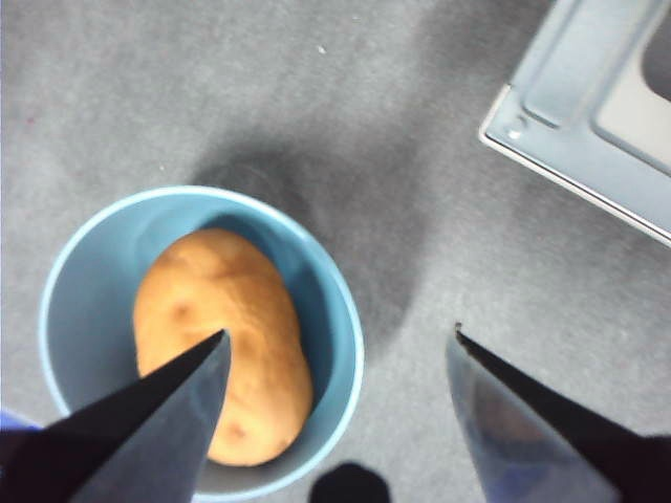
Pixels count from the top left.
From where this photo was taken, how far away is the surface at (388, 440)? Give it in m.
0.232m

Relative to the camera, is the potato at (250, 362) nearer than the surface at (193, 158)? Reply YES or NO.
YES

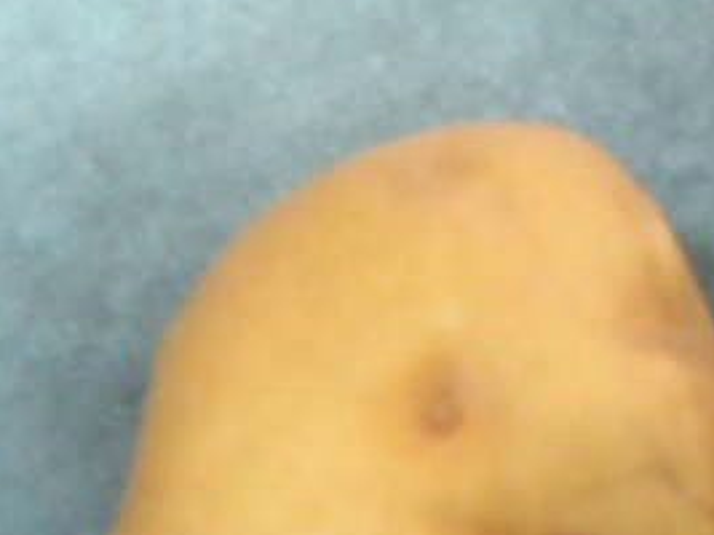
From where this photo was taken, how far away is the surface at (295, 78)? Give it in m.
0.153m

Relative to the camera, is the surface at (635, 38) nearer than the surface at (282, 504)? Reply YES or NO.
NO

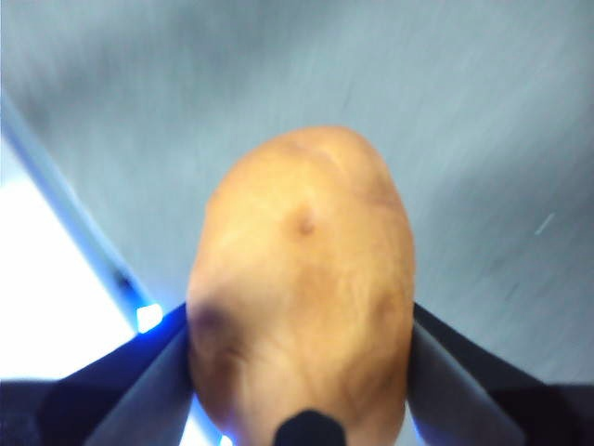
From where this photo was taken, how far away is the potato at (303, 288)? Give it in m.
0.086m

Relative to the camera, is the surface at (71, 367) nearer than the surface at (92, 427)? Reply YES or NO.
NO

